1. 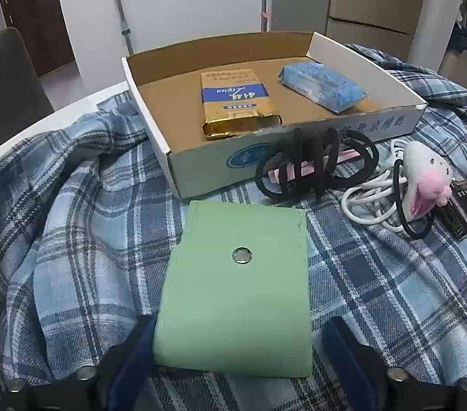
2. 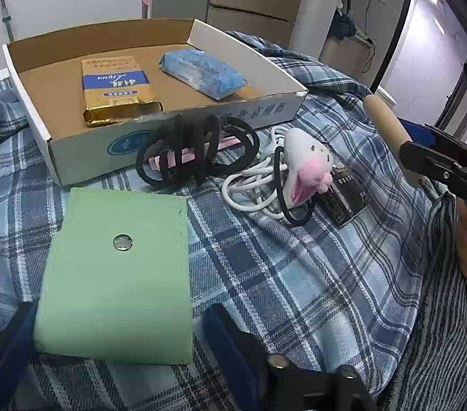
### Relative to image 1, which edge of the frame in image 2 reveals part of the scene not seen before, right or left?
right

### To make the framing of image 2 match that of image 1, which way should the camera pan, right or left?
left

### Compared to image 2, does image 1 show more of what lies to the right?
no

